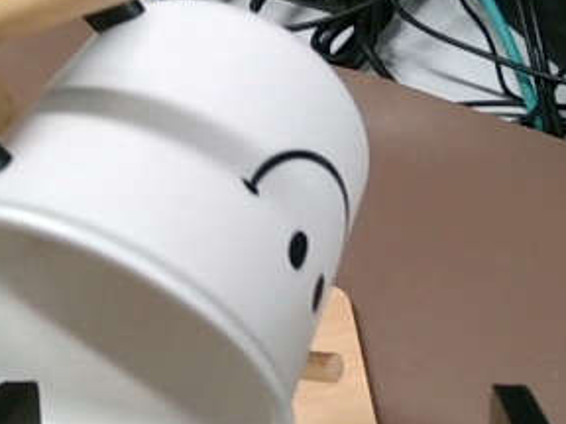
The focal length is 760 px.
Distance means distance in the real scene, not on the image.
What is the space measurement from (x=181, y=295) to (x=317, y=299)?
0.04m

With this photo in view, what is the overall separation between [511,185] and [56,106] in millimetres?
357

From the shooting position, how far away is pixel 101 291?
198 millimetres

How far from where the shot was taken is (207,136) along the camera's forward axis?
157mm

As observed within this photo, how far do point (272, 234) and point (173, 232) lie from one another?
0.076 feet

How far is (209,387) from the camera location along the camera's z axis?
19.2 cm

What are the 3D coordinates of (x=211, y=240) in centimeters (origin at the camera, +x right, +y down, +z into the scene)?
(-1.3, 0.5, 14.5)

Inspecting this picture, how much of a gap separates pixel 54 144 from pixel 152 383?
0.259 feet

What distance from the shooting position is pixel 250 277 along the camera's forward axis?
148 mm

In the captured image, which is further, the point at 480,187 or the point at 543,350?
the point at 480,187

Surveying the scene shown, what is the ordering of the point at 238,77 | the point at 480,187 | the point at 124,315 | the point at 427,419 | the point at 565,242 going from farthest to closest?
the point at 480,187
the point at 565,242
the point at 427,419
the point at 124,315
the point at 238,77

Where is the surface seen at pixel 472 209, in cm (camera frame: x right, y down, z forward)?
(11.5, -0.2, 46.2)

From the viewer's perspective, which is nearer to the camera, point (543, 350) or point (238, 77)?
point (238, 77)

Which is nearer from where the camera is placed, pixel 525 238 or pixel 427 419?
pixel 427 419

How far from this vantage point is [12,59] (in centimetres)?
63.4

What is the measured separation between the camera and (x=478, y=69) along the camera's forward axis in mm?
534

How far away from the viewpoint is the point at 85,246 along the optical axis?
0.443 ft

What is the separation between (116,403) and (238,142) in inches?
3.41

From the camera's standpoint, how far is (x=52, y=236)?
13.6 cm

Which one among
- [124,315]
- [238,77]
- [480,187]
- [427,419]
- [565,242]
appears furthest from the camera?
[480,187]

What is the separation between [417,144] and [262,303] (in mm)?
364

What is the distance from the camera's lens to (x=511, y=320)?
1.379 ft

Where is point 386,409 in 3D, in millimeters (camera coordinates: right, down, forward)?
(55, 103, 410)
